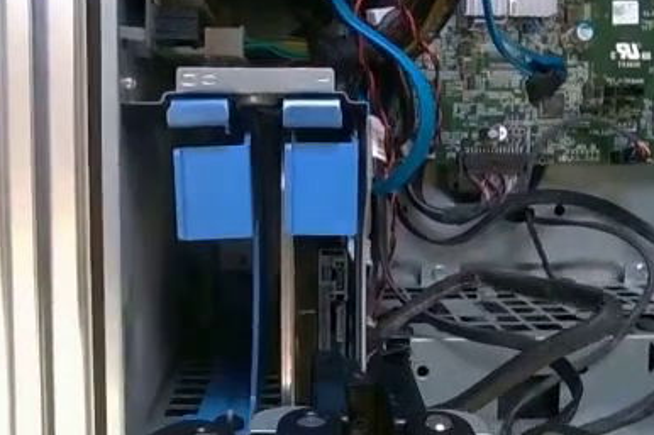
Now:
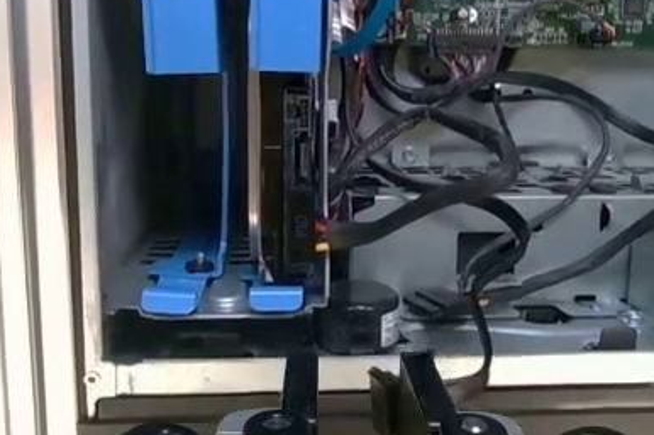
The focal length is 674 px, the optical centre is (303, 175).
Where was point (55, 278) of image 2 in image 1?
[72, 405]
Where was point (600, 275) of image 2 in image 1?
[652, 420]
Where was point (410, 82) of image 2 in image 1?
[440, 201]
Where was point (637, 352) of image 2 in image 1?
out of view
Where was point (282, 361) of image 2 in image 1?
out of view
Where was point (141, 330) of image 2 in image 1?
out of view
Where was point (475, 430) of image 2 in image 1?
on the gripper
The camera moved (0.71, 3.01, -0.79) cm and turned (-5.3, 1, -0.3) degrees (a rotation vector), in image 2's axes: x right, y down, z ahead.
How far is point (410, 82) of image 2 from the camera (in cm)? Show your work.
In image 1: (440, 201)
Lens distortion: small
Corrected for the turn = (440, 201) rotated by (5.3, -1, 0.3) degrees = (428, 139)
Disparity in y = 139 - 82 = 57 px
Pixels from centre = 139 - 175 = -36 px
Depth = (focal length · move down - pixels from centre · move ahead) / disparity = (674 · 3.01 - (-36) · (-0.79)) / 57 = (2028.74 - 28.44) / 57 = 2000.3 / 57 = 35.1 cm
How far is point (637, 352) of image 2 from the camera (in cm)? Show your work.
In image 1: out of view, so can't triangulate
Depth by eye ≈ 20.7 cm
